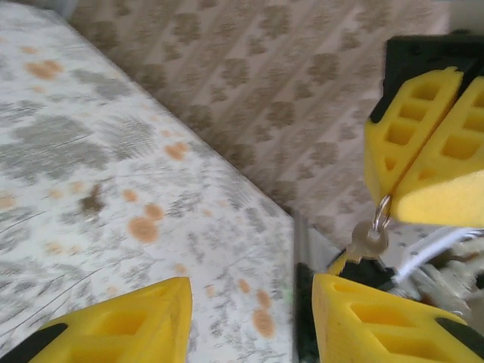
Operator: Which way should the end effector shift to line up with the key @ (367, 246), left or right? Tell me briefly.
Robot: Going by the photo, right.
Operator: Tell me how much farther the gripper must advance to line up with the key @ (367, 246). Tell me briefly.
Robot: Something like 2.2 cm.
